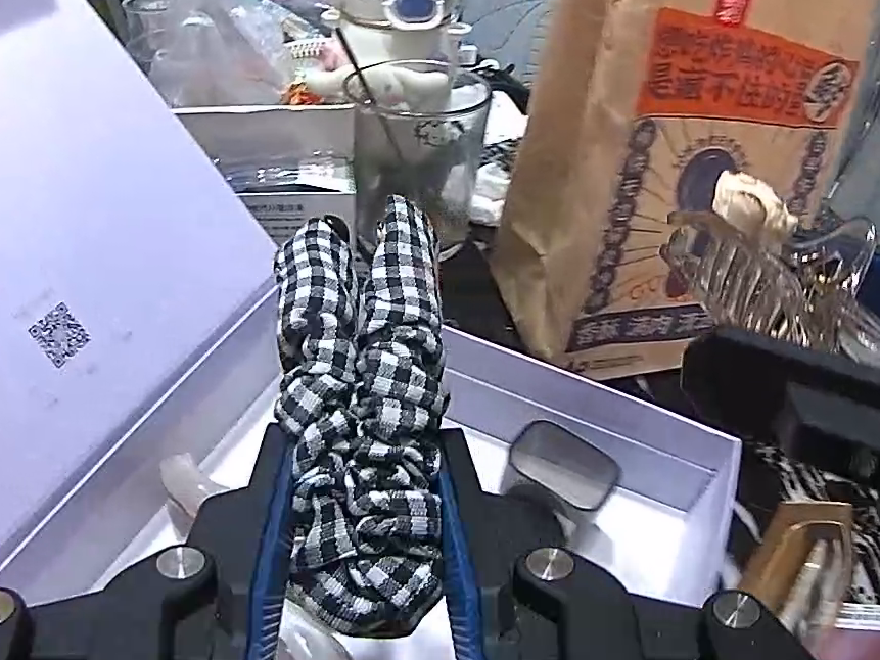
Prompt: Tell me how wide the black-and-white checked scrunchie is.
Response: 3.0 cm.

Prompt: Looking at this photo, what's the depth of the brown paper bag at <698, 53>?
Response: 20.7 cm.

Prompt: Estimate the real-world distance between the black-and-white checked scrunchie at <358, 409> and the brown paper bag at <698, 53>.
Response: 19.8 cm.

Prompt: From this vantage point, how far off is the black-and-white checked scrunchie?
Response: 11.2 cm.

